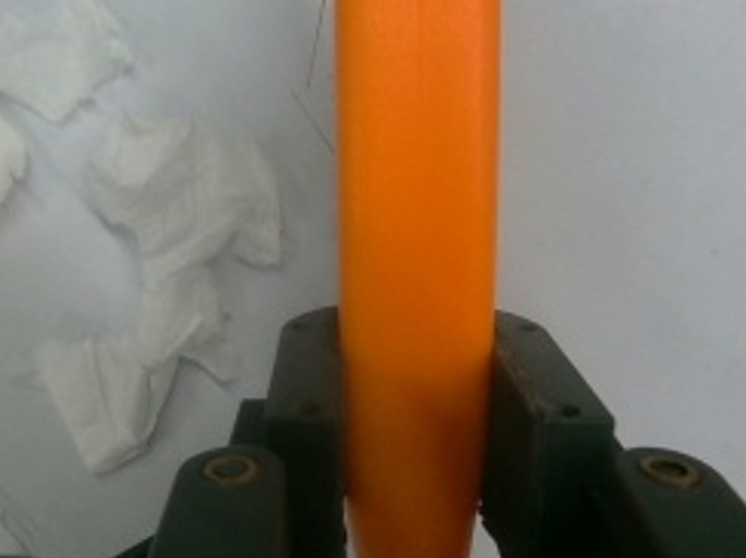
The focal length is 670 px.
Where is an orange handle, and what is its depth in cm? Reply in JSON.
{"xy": [415, 4], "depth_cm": 7.9}
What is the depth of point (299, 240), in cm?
17.3
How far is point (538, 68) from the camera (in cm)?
18.2
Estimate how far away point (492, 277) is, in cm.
8.9
